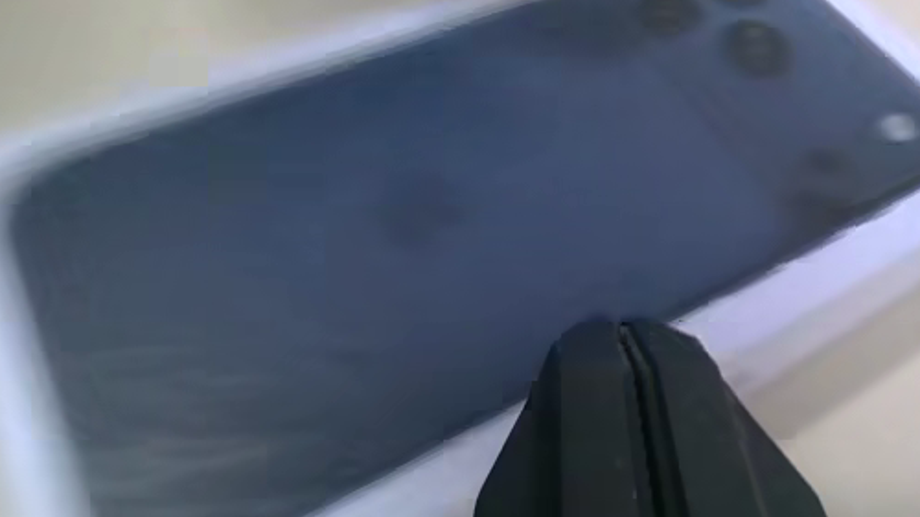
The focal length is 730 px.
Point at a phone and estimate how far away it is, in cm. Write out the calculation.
Location: (648, 177)
Edge pixels: (62, 404), (827, 5)
Size in the image = sqrt((827 - 62)^2 + (404 - 5)^2) = 863 px
True size: about 14.8 cm
Distance = focal length * true size / size in the image = 730 * 14.8 / 863 = 12.5 cm
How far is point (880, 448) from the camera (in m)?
0.124
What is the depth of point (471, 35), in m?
0.133
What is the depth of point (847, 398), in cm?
12.7
